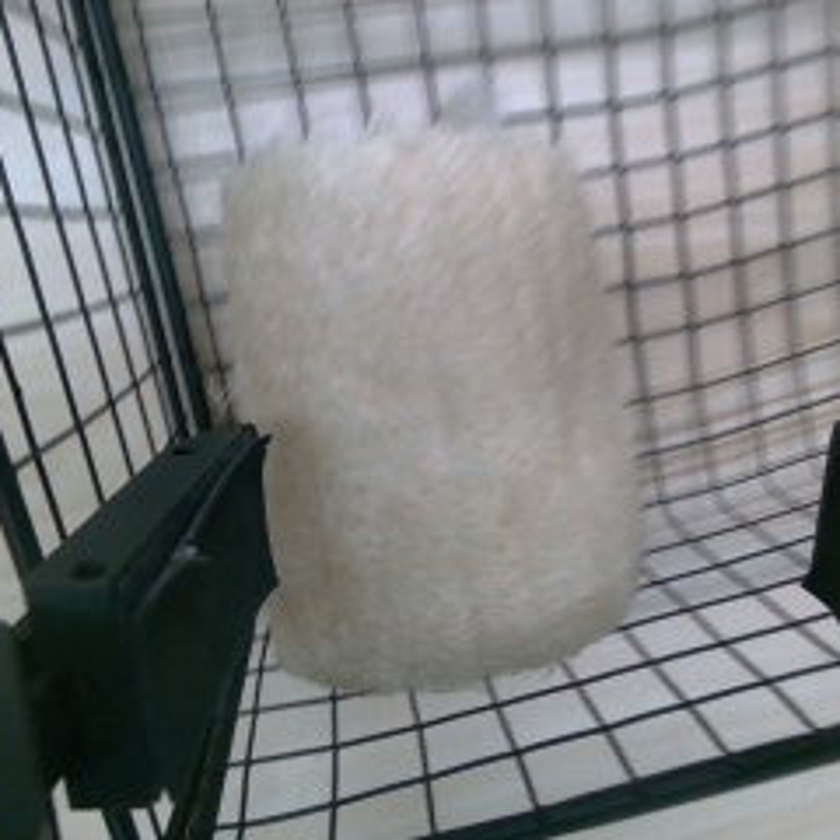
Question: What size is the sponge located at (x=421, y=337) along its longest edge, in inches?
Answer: Looks like 2.9 inches.

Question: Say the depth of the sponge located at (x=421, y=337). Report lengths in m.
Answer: Approximately 0.100 meters.

